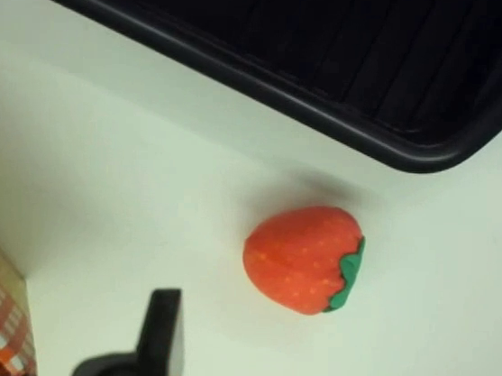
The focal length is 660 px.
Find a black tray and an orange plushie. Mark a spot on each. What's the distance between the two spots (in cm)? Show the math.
Black tray: at (377, 11), depth ≈ 30.5 cm
Orange plushie: at (305, 245), depth ≈ 29.3 cm
Offset in the image plane ≈ 11.3 cm
Depth offset = 30.5 - 29.3 = 1.2 cm
Distance = √(offset in the image plane² + depth offset²) = √(11.3² + 1.2²) = 11.4 cm
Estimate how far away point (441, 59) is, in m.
0.31
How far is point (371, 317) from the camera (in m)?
0.35
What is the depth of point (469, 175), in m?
0.33
